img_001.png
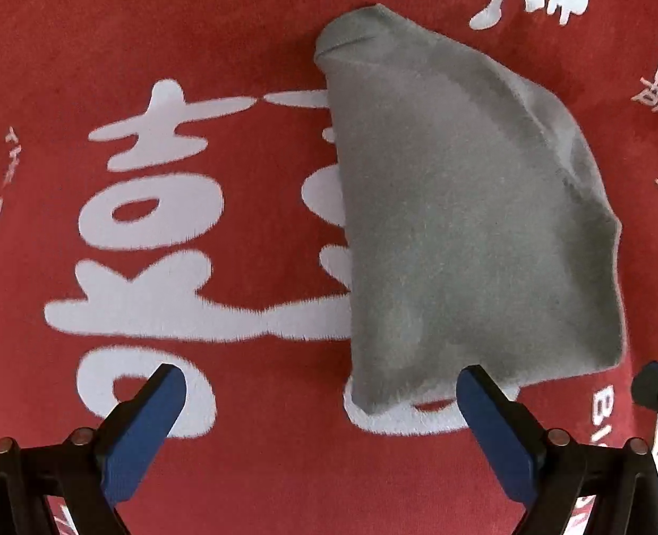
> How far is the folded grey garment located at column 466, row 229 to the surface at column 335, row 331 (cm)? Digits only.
9.8
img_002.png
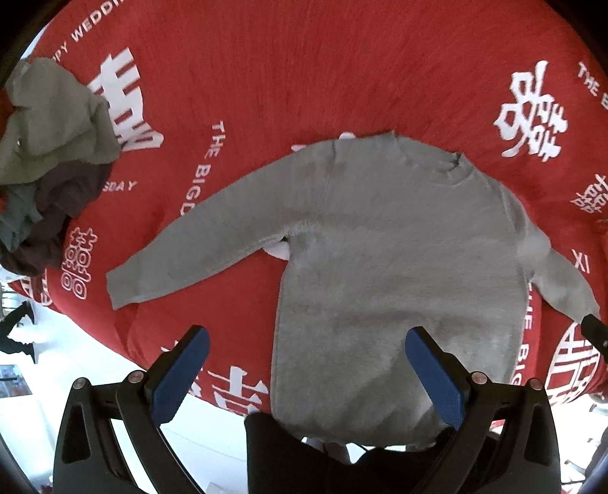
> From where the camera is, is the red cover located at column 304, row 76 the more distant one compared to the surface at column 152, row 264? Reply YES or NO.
NO.
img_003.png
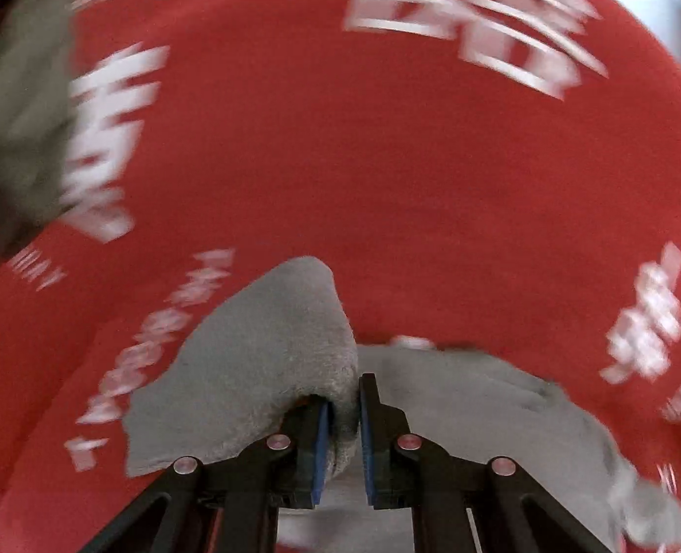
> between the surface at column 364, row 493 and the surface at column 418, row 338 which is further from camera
surface at column 418, row 338
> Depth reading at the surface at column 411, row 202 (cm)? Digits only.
26.0
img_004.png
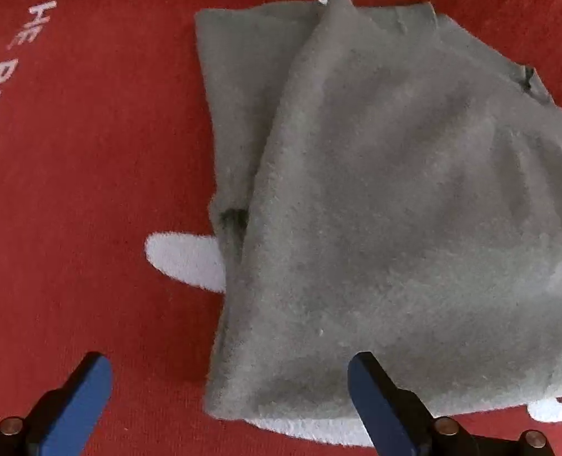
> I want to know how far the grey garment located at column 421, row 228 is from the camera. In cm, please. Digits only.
17.8
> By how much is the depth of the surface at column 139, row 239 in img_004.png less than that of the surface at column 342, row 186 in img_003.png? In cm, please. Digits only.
11.0
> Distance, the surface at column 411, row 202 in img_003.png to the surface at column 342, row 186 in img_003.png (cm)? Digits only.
6.3
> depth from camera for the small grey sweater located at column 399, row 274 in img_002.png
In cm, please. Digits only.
29.8
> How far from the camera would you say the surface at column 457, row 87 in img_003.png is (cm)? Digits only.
21.6
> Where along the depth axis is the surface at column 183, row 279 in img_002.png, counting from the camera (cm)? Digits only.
33.8
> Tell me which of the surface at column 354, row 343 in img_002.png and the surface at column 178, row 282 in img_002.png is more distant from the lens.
surface at column 178, row 282 in img_002.png
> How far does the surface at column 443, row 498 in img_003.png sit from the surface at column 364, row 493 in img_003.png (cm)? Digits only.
17.7
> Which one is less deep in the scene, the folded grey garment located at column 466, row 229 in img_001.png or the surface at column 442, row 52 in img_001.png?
folded grey garment located at column 466, row 229 in img_001.png
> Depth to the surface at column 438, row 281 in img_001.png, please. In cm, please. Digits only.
15.9
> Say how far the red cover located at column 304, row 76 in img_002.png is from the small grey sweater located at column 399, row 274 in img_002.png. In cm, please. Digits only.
31.8
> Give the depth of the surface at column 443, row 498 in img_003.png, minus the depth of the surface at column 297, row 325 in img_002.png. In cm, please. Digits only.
-24.2
